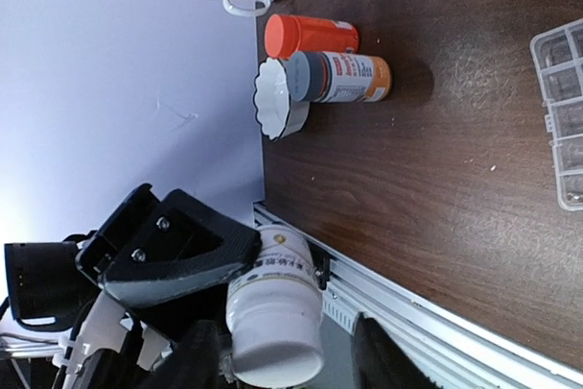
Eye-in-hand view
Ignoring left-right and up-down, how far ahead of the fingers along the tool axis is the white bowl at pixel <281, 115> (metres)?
0.442 m.
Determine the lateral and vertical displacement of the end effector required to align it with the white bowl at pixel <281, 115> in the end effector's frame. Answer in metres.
Left by 0.002 m and down by 0.055 m.
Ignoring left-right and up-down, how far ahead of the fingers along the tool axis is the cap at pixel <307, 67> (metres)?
0.243 m.
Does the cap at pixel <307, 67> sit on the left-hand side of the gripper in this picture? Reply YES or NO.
NO.
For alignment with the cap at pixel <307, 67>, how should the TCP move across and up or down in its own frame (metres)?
Right by 0.022 m and up by 0.048 m.
